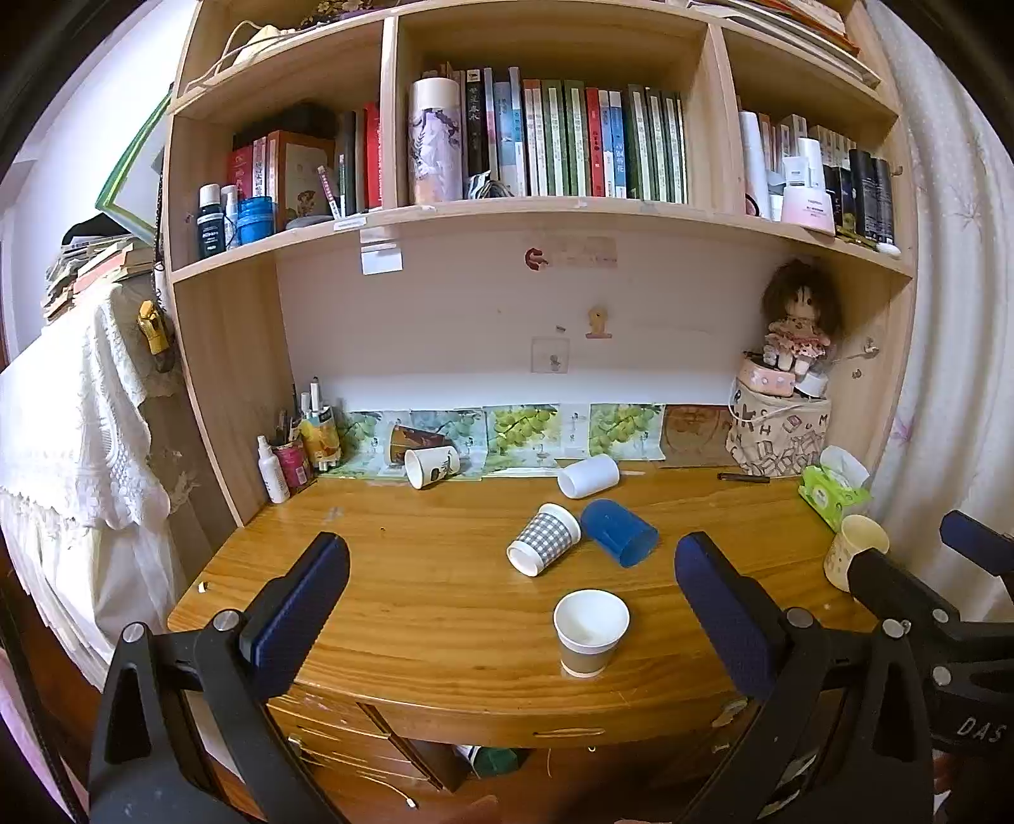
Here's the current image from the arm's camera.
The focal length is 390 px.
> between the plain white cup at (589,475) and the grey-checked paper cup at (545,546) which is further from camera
My answer is the plain white cup.
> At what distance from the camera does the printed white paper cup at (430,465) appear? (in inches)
Around 26.2 in.
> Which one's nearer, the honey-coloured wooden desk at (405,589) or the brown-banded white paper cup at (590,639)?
The brown-banded white paper cup is the nearer one.
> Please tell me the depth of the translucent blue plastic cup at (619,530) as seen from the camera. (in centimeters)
Roughly 47.7 cm.
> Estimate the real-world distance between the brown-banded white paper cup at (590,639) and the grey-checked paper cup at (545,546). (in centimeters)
I get 16.1 cm.
